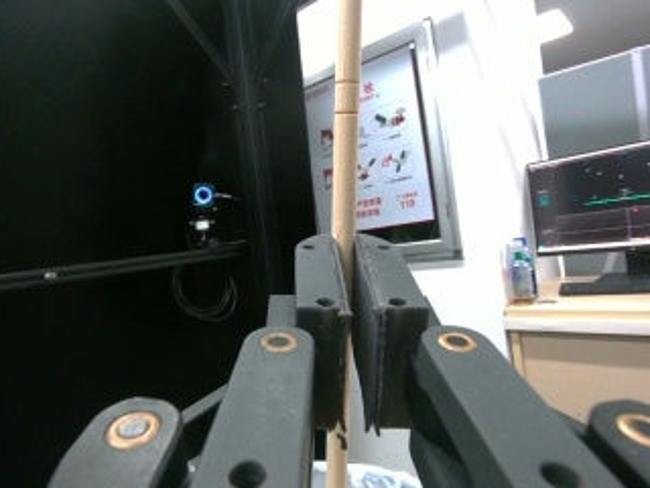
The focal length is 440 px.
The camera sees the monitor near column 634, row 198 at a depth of 1.50 meters.
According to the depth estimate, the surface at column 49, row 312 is 1.15 meters from the camera.
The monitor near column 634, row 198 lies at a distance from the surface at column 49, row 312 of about 1.83 meters.
